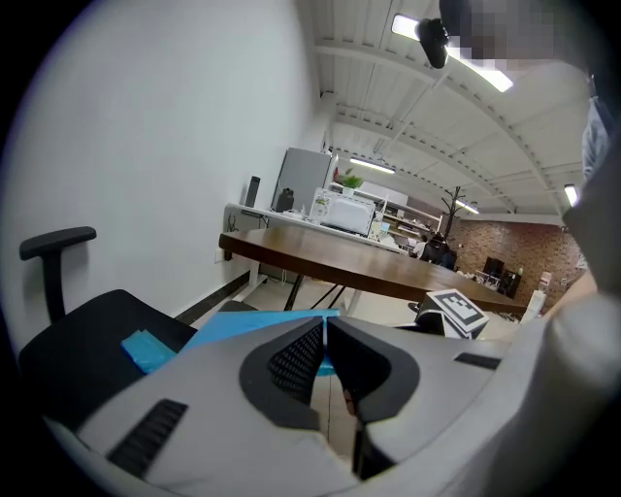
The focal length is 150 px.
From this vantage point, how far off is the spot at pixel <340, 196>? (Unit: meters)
The z-distance from the camera to the spot at pixel <340, 196> is 1.005m.
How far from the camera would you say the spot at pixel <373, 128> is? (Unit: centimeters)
The spot at pixel <373, 128> sits 224.0cm from the camera.
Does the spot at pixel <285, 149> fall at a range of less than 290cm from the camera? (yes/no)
yes
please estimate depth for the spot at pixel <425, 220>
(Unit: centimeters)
The range from the camera to the spot at pixel <425, 220> is 376.9cm.
